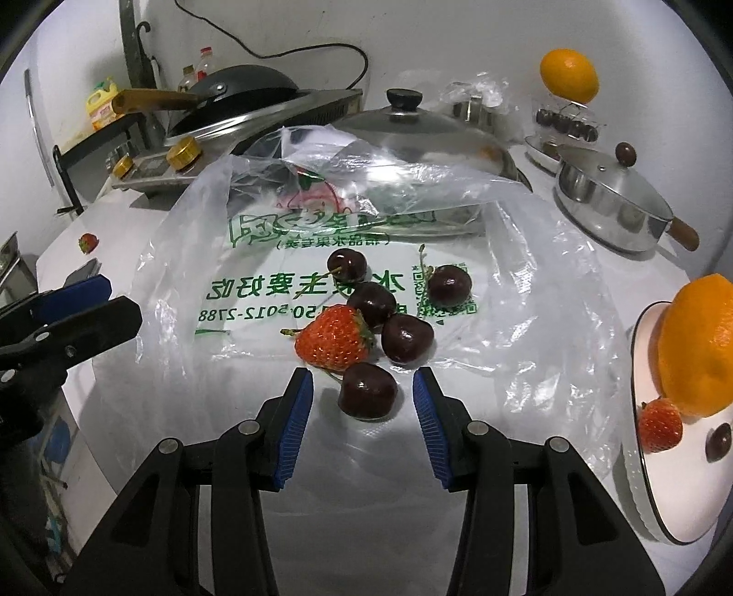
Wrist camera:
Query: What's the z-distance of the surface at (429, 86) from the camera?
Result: I'd estimate 43.5 cm.
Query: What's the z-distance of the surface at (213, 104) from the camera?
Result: I'd estimate 33.8 cm.
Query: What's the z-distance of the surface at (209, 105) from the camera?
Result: I'd estimate 33.7 cm.
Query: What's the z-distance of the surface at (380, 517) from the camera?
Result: I'd estimate 9.9 cm.
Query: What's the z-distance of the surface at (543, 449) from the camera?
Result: I'd estimate 6.2 cm.
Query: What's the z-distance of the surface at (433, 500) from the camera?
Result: I'd estimate 10.2 cm.
